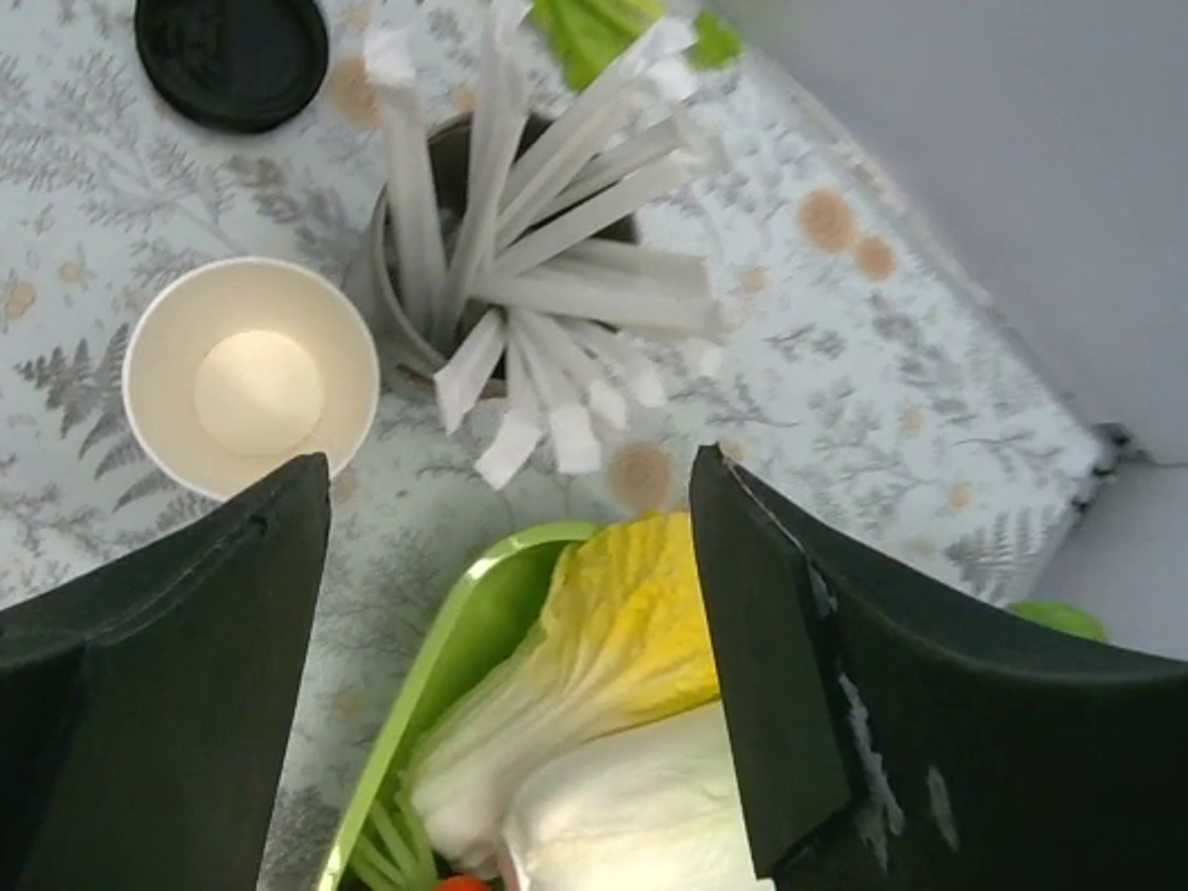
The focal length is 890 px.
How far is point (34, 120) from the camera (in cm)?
43.4
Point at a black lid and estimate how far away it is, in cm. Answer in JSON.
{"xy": [230, 25], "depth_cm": 43.7}
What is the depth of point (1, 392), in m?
0.42
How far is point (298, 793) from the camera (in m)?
0.44
